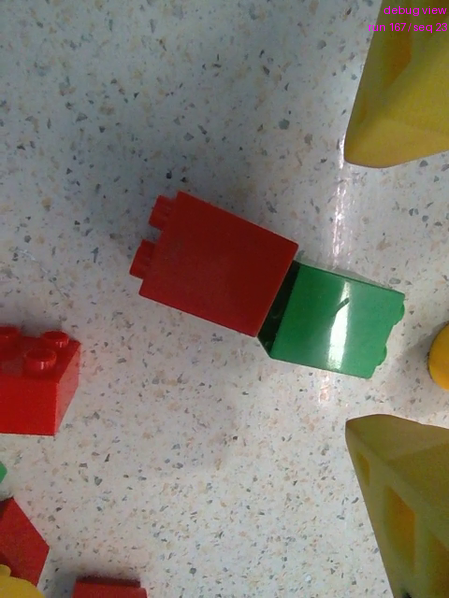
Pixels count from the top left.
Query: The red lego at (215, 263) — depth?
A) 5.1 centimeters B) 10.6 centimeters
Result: B)
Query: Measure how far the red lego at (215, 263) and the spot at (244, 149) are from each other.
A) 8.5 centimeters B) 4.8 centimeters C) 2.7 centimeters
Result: B)
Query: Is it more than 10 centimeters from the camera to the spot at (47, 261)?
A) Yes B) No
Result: A)
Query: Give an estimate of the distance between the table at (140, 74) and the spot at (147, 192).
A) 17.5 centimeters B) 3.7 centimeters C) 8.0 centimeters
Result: B)
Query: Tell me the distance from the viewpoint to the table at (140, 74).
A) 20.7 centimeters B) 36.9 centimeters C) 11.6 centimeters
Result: C)
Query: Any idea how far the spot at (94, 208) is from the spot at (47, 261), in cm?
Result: 2.5 centimeters.
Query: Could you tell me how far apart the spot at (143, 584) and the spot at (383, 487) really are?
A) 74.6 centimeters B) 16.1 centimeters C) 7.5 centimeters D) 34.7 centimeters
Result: B)
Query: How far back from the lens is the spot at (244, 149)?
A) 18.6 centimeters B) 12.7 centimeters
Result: B)
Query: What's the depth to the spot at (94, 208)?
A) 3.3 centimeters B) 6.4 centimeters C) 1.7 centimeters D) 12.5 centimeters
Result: D)
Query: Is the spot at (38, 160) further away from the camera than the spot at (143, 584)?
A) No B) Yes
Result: A)
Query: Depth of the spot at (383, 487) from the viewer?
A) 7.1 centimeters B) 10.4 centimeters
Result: A)
